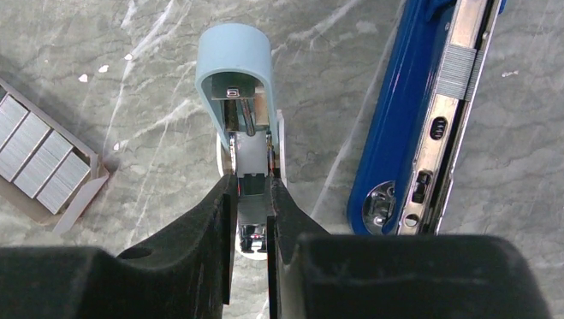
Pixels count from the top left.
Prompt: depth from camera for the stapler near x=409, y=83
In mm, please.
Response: 158 mm

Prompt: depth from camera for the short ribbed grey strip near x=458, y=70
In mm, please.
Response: 140 mm

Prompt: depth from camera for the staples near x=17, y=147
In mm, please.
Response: 170 mm

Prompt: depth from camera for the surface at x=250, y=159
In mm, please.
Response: 154 mm

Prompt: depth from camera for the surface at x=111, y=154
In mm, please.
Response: 175 mm

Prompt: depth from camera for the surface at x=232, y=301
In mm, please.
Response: 188 mm

